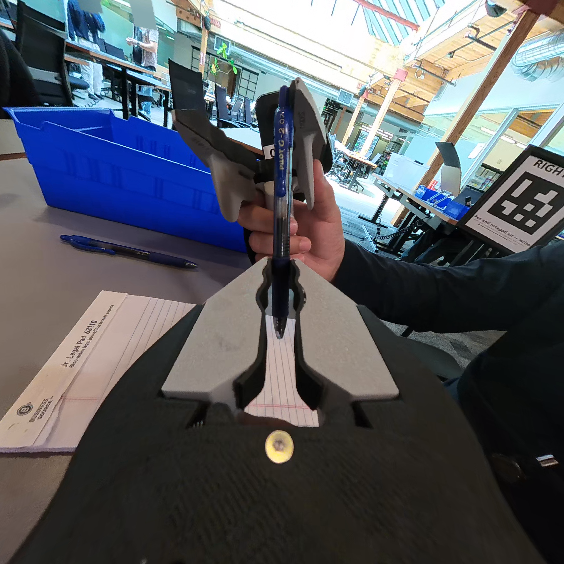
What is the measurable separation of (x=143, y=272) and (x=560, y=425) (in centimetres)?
48.2

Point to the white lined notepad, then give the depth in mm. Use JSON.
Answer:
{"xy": [128, 335], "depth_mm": 194}

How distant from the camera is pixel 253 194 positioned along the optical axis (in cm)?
21.4

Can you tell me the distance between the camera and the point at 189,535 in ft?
0.128

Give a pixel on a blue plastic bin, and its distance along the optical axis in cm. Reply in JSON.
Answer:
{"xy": [122, 171], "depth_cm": 27.6}

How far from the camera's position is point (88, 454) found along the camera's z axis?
5.2cm

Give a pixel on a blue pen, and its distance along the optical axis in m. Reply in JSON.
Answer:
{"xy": [282, 171], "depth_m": 0.120}

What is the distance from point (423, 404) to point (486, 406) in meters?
0.373

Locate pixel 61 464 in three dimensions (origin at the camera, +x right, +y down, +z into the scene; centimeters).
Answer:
(-11.7, 9.7, 12.6)

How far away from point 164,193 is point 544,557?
0.559m

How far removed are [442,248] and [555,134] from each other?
3.273m

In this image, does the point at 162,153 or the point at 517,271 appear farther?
the point at 162,153

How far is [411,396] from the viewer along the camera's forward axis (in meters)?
0.063

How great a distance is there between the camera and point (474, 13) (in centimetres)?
342.7

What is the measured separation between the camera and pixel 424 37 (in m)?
4.545

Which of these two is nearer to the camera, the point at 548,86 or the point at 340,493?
the point at 340,493

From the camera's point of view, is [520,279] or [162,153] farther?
[162,153]

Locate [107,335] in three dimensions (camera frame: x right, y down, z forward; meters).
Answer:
(-0.139, 0.043, 0.189)

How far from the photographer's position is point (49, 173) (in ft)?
0.903

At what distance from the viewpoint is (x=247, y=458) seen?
0.157 ft
